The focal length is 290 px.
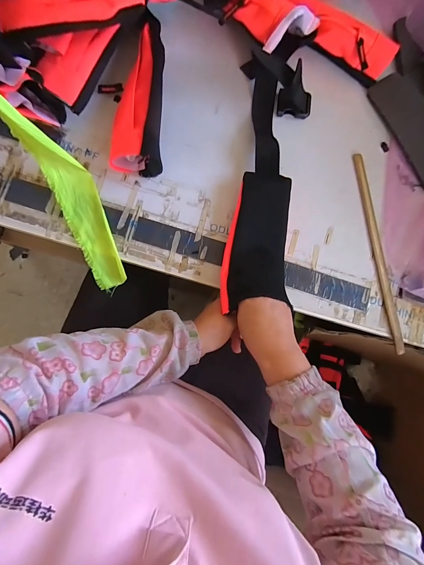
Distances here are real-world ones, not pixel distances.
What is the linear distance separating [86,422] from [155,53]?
0.498 meters

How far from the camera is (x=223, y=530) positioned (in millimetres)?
207

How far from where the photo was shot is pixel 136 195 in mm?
457

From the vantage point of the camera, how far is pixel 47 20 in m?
0.360

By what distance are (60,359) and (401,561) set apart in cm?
36.1

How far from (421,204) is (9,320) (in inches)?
52.38

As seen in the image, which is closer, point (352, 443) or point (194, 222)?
point (352, 443)

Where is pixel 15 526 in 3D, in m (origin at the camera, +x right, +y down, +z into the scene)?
(-0.108, 0.134, 0.158)

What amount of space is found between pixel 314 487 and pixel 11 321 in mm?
1205

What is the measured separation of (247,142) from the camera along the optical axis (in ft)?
1.572

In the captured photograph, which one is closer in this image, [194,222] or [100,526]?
[100,526]

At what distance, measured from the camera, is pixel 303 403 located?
32.1cm

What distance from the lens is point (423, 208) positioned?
49.3 cm

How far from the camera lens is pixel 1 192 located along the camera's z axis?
43.4cm

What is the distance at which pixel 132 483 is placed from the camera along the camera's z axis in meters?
0.210

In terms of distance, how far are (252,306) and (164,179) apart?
0.826 ft

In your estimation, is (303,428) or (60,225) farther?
(60,225)

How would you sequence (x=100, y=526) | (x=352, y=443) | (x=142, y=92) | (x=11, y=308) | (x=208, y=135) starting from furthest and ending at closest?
(x=11, y=308) → (x=208, y=135) → (x=142, y=92) → (x=352, y=443) → (x=100, y=526)

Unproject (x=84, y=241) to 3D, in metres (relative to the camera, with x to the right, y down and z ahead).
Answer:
(-0.193, -0.063, 0.436)

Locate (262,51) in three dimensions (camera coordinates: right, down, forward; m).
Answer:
(0.079, -0.361, 0.449)

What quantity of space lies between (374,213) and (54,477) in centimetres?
54.1

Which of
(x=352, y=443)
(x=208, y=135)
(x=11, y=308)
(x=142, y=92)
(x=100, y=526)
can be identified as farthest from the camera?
(x=11, y=308)

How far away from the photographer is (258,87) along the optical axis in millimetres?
474
